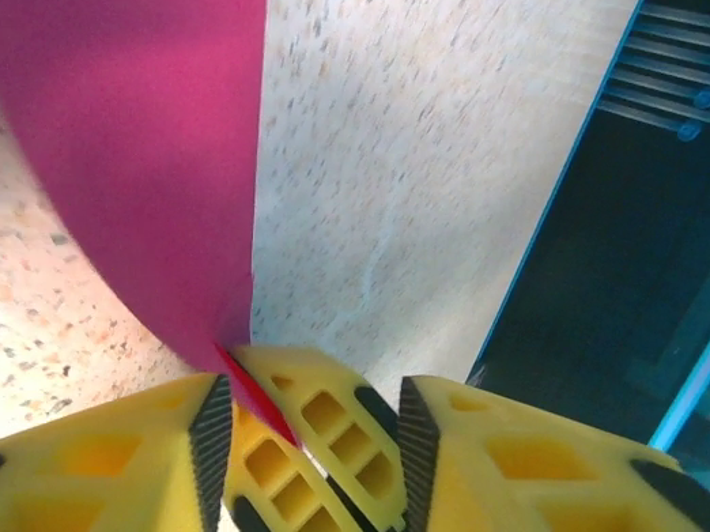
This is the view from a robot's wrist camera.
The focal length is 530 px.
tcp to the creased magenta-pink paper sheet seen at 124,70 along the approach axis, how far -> 52 mm
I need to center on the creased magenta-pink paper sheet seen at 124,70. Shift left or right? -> Left
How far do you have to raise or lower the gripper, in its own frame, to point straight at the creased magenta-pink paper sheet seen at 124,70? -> Up 46 mm
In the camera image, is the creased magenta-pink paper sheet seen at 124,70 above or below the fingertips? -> Above
